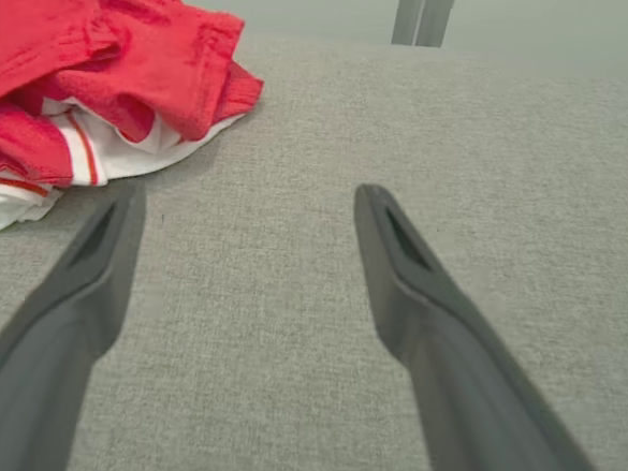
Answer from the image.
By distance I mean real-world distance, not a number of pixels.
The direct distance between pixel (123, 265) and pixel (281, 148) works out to 8.8 inches.
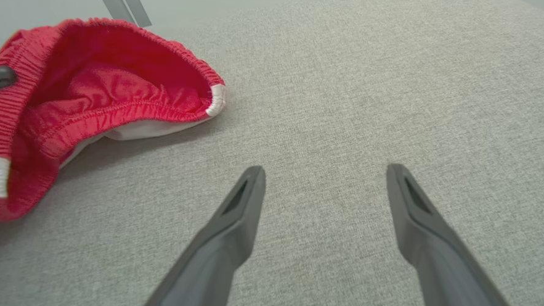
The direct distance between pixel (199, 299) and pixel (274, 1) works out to 16.4 inches.
